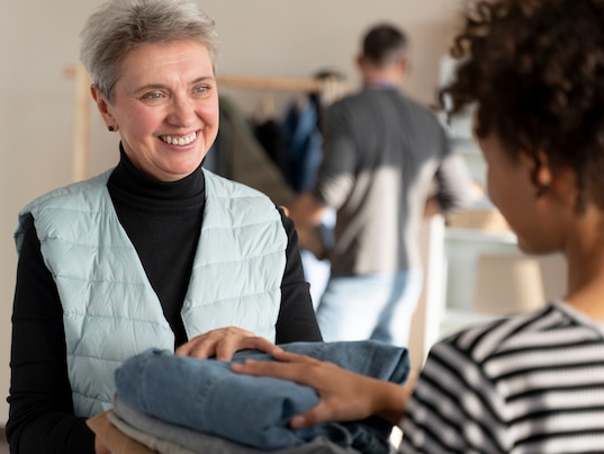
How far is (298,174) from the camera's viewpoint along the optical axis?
4.77 meters

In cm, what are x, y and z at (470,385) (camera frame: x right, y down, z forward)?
(13, 12, 79)

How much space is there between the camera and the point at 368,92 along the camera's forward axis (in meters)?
3.77

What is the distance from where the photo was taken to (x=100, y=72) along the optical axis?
1587 millimetres

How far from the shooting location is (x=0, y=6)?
5064mm

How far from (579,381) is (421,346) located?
420 cm

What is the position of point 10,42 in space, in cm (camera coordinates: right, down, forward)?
(-144, -91, 508)

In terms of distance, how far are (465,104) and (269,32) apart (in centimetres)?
423

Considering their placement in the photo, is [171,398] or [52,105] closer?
[171,398]

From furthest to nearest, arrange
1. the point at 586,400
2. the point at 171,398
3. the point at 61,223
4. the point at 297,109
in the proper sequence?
the point at 297,109, the point at 61,223, the point at 171,398, the point at 586,400

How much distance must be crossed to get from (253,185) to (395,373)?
11.6 ft

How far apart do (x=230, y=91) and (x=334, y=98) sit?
0.61 meters

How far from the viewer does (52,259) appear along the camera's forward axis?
4.72 ft

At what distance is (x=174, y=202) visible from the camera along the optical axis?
157 centimetres

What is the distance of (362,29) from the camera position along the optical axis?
498cm

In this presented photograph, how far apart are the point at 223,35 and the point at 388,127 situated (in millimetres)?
1584

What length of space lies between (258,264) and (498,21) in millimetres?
772

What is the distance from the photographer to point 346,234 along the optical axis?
12.7ft

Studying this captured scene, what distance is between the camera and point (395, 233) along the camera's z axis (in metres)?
3.89

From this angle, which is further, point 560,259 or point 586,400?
point 560,259

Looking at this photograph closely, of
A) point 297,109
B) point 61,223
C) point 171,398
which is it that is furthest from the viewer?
point 297,109

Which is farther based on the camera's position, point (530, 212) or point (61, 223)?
point (61, 223)

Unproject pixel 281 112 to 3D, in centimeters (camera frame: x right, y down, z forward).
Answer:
(-10, -56, 500)
